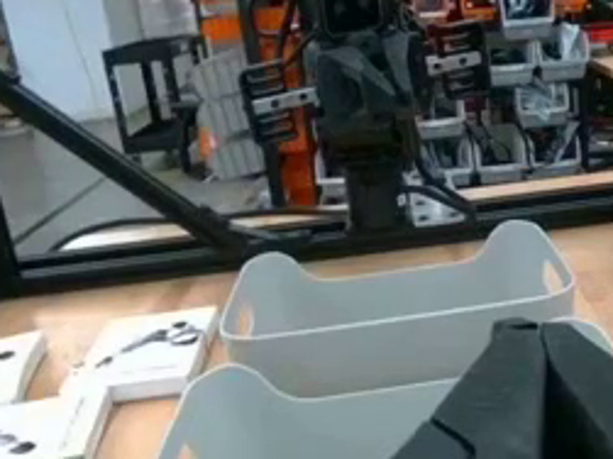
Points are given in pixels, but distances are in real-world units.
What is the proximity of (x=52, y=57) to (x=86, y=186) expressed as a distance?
4.908 ft

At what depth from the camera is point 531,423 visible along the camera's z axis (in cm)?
7.2

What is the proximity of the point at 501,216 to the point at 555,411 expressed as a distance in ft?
2.204

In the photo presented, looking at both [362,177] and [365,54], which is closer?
[365,54]

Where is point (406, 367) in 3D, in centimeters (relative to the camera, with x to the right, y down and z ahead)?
(5.4, 7.2, 41.2)

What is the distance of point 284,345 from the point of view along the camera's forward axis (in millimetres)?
413

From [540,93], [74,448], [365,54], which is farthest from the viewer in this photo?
[540,93]

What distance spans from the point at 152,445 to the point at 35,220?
10.731ft

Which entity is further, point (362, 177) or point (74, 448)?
point (362, 177)

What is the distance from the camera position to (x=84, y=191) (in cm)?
382.6

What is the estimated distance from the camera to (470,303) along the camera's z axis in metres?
0.539

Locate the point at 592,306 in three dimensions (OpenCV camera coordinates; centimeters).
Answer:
(21.1, 5.7, 55.8)

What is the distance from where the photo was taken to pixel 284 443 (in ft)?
1.307

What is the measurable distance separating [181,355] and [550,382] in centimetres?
51.1

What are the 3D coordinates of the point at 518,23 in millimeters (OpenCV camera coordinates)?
(578, -562, 2076)

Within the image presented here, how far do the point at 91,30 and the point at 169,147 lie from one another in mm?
1451

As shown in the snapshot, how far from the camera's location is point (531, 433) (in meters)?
0.070

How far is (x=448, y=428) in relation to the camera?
0.236 feet

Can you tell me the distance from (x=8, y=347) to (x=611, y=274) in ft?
1.520

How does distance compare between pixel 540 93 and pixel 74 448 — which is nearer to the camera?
pixel 74 448

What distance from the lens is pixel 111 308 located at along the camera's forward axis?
723 mm

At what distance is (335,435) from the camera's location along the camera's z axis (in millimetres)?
395

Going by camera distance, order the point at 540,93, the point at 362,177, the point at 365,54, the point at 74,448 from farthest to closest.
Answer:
the point at 540,93 → the point at 362,177 → the point at 365,54 → the point at 74,448
